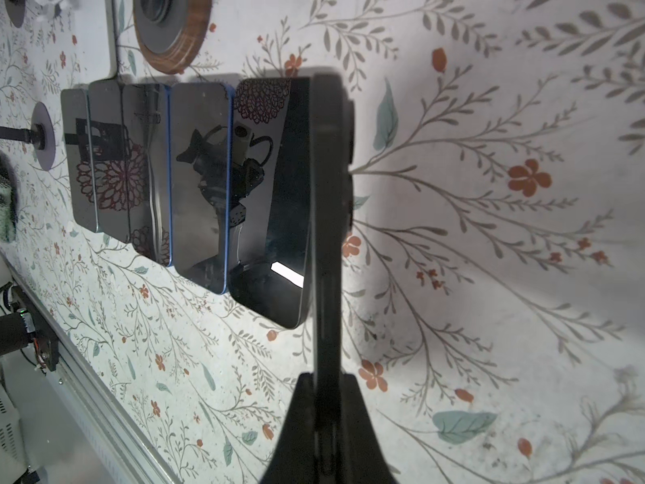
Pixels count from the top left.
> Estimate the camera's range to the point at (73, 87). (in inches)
About 12.5 in
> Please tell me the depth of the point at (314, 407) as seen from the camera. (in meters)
About 0.077 m
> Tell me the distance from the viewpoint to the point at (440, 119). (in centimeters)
About 12.5 cm
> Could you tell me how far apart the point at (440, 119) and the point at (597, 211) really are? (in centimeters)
About 7.0 cm
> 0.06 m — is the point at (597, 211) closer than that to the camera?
No
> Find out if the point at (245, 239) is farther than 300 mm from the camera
No
